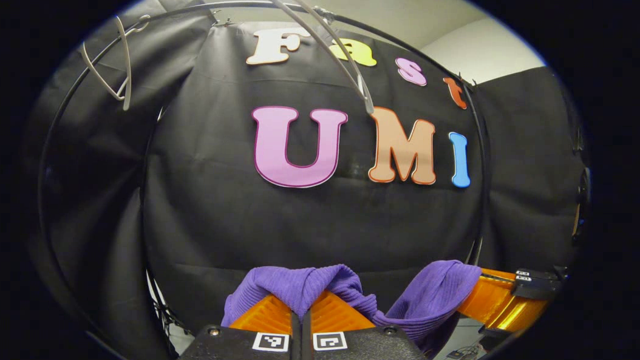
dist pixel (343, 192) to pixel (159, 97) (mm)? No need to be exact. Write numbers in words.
Six hundred sixty-seven millimetres
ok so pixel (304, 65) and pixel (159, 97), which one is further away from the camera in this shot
Pixel (304, 65)
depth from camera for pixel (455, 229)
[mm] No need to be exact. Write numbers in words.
Six hundred ten millimetres
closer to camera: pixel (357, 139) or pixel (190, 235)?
Pixel (190, 235)
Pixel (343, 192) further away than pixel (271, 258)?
Yes
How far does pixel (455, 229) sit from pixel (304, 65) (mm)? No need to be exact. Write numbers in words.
Nine hundred fifteen millimetres
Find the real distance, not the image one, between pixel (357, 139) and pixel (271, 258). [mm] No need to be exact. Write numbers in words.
Four hundred ninety millimetres
